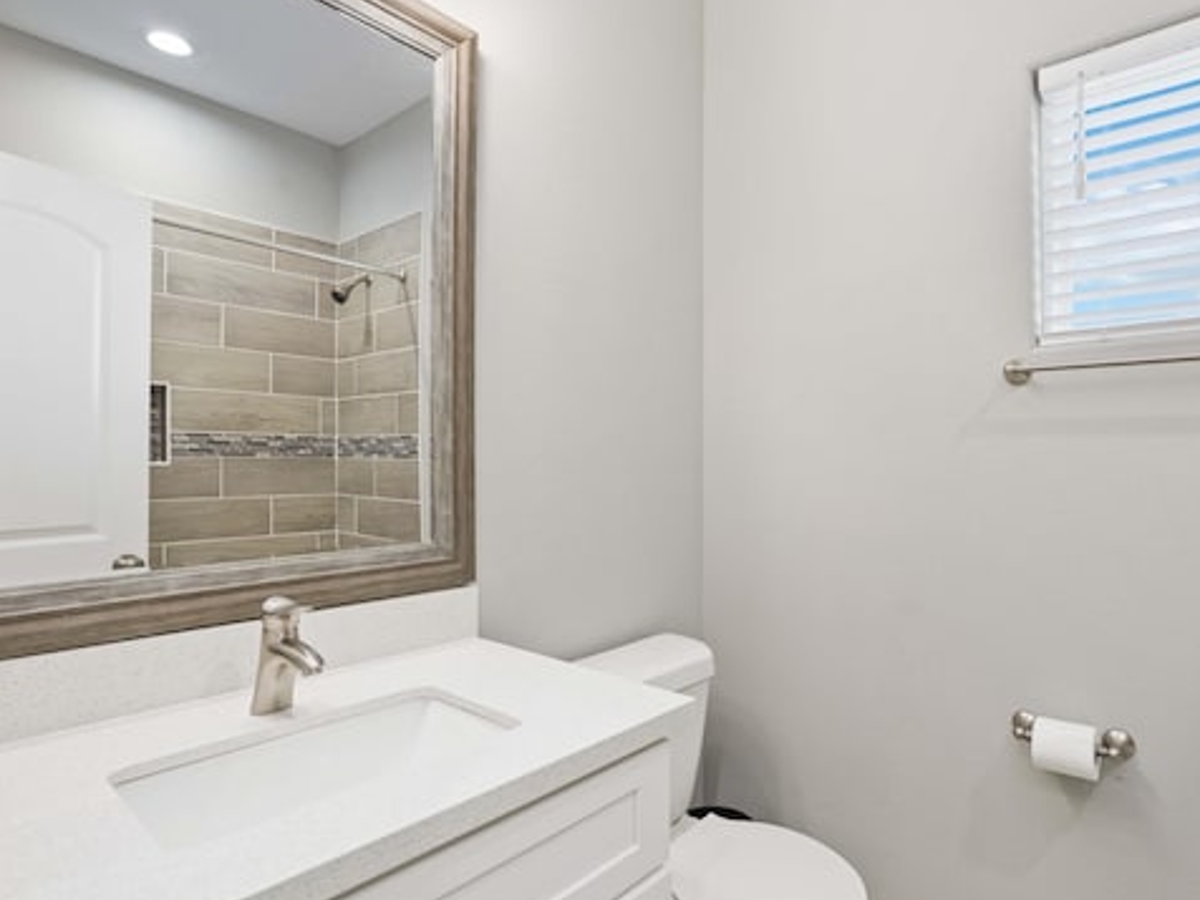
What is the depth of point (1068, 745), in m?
1.279
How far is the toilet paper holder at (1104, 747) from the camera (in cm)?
127.2
